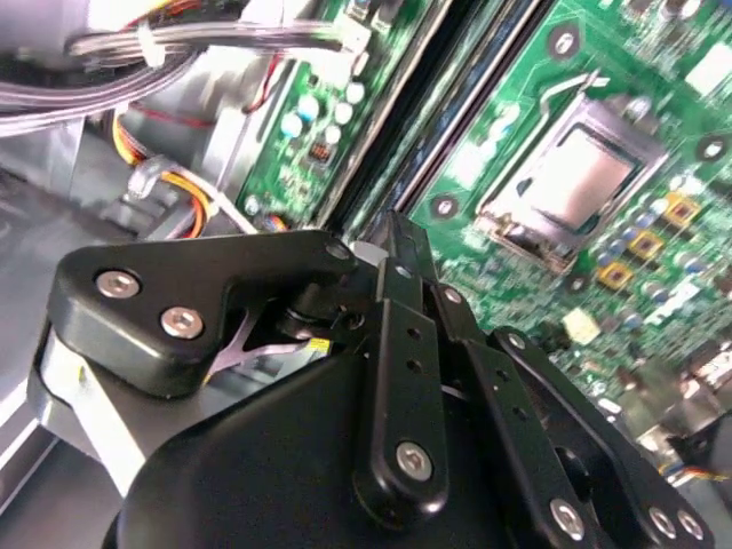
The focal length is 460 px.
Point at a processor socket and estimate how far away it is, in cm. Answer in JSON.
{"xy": [573, 182], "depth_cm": 18.3}
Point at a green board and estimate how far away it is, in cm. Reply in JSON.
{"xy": [649, 52], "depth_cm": 16.1}
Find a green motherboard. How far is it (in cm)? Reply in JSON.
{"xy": [339, 96], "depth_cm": 17.3}
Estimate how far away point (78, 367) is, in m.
0.07
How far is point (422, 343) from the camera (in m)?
0.09
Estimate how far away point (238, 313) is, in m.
0.10
